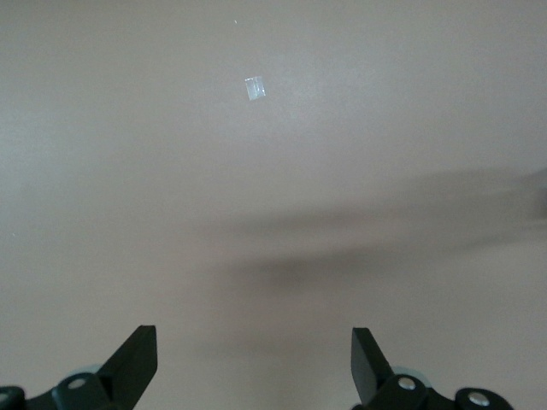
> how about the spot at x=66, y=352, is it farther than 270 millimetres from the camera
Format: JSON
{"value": true}
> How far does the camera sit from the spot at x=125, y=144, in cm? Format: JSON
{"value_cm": 50.9}
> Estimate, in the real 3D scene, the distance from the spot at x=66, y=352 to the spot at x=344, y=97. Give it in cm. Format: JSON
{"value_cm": 65.3}
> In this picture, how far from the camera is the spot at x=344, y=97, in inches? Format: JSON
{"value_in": 18.3}
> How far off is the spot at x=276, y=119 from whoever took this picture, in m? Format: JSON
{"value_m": 0.479}
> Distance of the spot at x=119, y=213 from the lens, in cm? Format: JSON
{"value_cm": 53.4}
